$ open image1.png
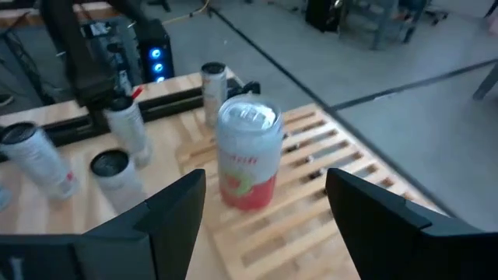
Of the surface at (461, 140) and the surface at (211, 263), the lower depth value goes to the surface at (211, 263).
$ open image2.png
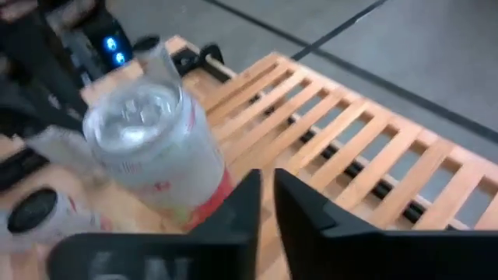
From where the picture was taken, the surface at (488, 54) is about 1.6 metres away.
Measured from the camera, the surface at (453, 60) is 1.6 metres away.
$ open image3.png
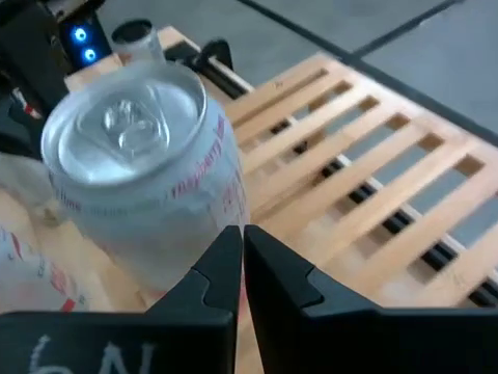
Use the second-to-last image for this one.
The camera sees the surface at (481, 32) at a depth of 1.7 metres.
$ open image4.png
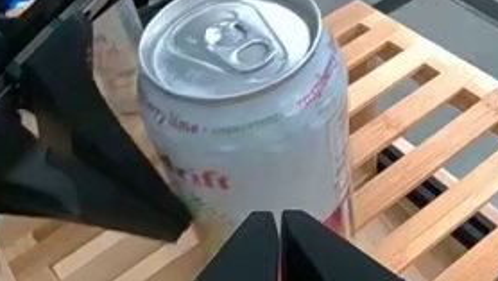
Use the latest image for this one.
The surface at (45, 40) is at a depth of 0.2 metres.
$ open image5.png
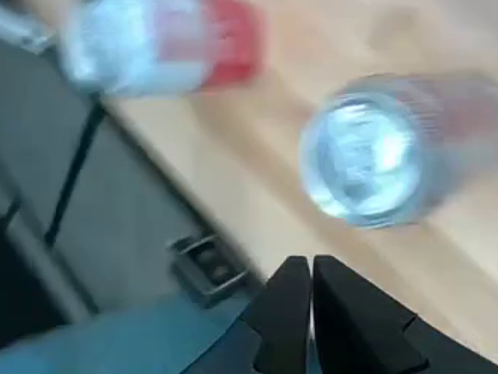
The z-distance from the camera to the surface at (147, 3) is 0.3 metres.
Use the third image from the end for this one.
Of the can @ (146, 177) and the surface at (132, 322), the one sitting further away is the can @ (146, 177).
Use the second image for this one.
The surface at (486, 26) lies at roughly 1.8 metres from the camera.
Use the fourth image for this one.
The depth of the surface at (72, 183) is 0.2 metres.
